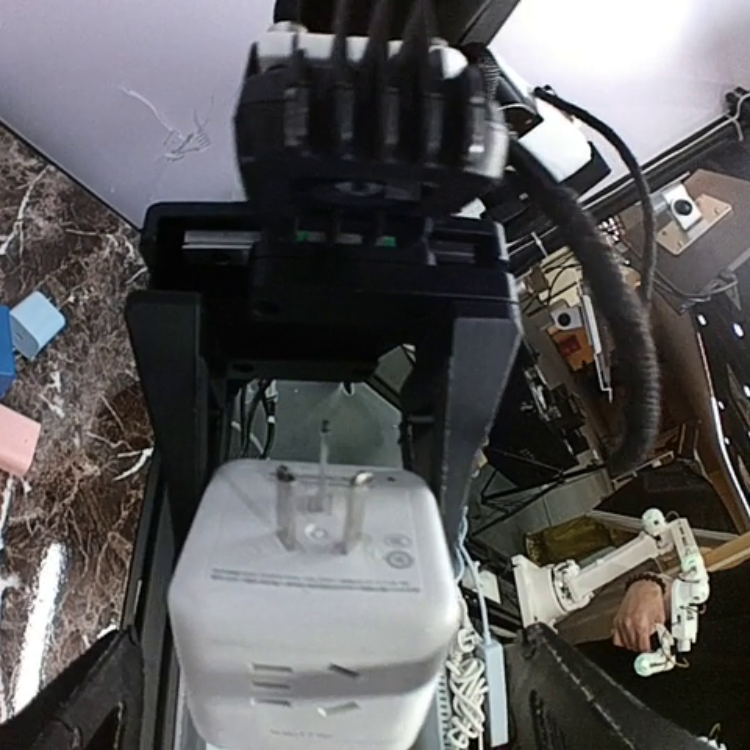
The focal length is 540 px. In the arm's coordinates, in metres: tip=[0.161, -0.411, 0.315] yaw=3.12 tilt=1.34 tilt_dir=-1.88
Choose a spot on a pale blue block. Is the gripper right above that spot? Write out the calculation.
Pale blue block: at (38, 321)
Where the gripper would land: (333, 661)
Gap right in the image ≈ -0.047 m
Gap up in the image ≈ 0.292 m
Image right, in the arm's axes = (cos(yaw), sin(yaw)) = (cos(3.12), sin(3.12)) = (-1.000, 0.022)
Image up, in the arm's axes = (-sin(yaw), cos(yaw)) = (-0.022, -1.000)
Move = gap right × image right + gap up × image up = -0.047 × (-1.000, 0.022) + 0.292 × (-0.022, -1.000) = (0.041, -0.293) m
New position = tip + move = (0.161, -0.411) + (0.041, -0.293) = (0.202, -0.704) m
Length of the move = √(0.041² + (-0.293)²) = 0.296 m
Lined up (within 0.02 m)? 0.296 ≥ 0.02, so no
